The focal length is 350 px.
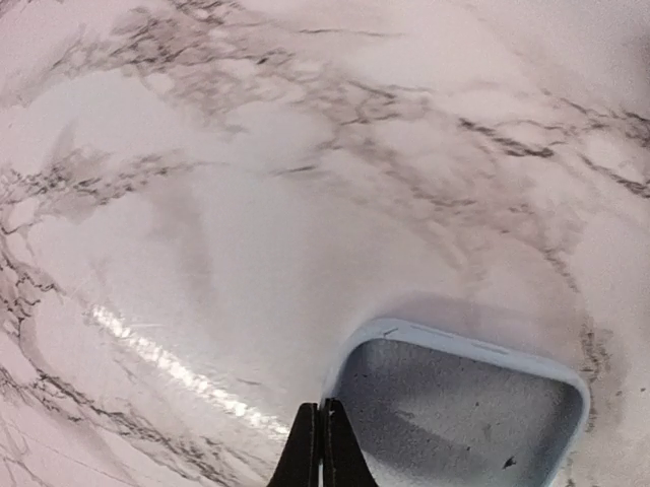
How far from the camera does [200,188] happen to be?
4.09 inches

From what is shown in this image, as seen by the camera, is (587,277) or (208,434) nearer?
(587,277)

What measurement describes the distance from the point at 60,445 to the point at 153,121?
0.17m

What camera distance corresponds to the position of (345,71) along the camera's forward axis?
0.09m

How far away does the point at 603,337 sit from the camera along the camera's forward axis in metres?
0.08

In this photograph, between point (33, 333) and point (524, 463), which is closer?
point (524, 463)

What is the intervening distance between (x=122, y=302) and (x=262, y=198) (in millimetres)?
66

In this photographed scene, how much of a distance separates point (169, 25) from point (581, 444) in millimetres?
213

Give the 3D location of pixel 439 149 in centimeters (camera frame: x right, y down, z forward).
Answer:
(3.4, -2.5, 9.1)

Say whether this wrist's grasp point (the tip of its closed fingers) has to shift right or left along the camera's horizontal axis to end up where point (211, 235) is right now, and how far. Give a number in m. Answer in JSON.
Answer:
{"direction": "left", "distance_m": 0.033}

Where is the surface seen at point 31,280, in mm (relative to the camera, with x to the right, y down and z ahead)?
(-130, 18, 123)

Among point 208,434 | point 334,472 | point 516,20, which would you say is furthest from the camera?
point 208,434

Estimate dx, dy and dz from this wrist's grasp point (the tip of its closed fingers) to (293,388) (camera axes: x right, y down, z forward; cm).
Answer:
(-0.8, -0.6, 0.8)

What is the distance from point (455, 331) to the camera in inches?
3.62

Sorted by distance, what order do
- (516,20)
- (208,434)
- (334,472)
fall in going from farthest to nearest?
(208,434) → (516,20) → (334,472)

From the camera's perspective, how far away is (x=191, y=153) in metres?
0.10

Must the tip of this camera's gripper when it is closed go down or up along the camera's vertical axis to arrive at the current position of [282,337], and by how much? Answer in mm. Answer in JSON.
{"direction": "up", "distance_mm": 23}

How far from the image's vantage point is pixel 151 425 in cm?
11.3

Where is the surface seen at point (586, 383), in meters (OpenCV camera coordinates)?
(0.088, 0.046, 0.084)

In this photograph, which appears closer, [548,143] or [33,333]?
[548,143]

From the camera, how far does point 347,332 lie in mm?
98

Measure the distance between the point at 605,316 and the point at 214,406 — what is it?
132mm

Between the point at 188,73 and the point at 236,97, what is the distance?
2.2 cm

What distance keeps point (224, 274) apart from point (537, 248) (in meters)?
0.09

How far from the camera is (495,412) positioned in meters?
0.09

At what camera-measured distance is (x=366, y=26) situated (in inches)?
3.63

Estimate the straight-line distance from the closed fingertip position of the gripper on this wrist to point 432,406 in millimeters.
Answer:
34
